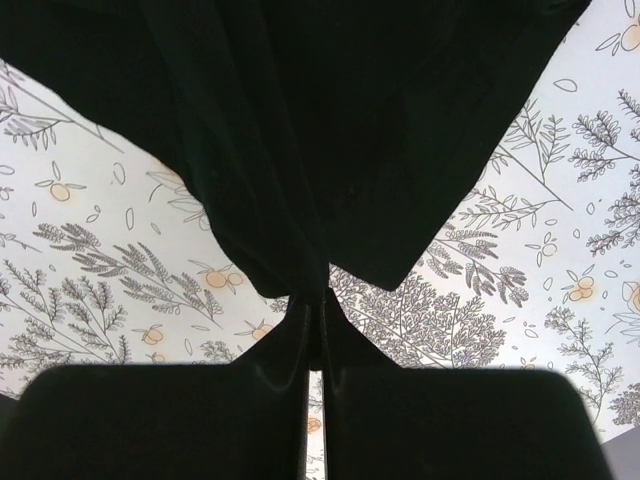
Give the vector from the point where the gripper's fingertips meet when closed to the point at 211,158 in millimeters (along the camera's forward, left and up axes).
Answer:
(26, 47, 57)

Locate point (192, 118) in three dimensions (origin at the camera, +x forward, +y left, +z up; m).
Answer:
(0.173, 0.056, 0.056)

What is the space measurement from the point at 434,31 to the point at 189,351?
0.222m

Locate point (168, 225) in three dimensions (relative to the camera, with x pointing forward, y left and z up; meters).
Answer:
(0.205, 0.080, 0.010)

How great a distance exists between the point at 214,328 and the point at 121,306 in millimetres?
56

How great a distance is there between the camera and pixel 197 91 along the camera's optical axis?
16.4 centimetres

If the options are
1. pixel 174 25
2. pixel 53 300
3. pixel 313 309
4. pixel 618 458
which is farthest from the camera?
pixel 618 458

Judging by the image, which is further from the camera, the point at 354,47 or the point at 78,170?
the point at 78,170

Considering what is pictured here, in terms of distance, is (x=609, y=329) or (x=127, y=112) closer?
(x=127, y=112)

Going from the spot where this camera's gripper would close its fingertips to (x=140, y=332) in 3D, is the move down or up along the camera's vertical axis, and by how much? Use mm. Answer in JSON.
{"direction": "down", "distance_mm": 35}

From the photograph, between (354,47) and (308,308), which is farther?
(354,47)

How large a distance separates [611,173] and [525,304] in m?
0.086

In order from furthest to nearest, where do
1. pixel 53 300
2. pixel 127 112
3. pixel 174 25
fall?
pixel 53 300
pixel 127 112
pixel 174 25

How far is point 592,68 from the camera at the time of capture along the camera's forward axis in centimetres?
17.1

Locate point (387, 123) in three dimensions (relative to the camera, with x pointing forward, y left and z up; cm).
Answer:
(18.0, -3.1, 5.5)

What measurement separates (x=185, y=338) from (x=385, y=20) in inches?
8.08

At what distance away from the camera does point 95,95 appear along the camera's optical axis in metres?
0.171

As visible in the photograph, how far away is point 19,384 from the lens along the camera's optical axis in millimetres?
262

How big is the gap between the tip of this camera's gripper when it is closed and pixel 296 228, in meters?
0.039

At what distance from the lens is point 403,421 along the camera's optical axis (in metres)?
0.031

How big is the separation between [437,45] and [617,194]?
12.7 centimetres

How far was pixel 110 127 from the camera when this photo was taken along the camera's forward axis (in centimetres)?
17.9

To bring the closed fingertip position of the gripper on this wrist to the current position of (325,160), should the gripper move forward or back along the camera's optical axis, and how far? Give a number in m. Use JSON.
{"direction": "forward", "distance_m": 0.039}

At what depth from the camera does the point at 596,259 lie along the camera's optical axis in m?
0.222

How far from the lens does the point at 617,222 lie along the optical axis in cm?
21.0

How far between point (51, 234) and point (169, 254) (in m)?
0.062

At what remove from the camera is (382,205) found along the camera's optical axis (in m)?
0.201
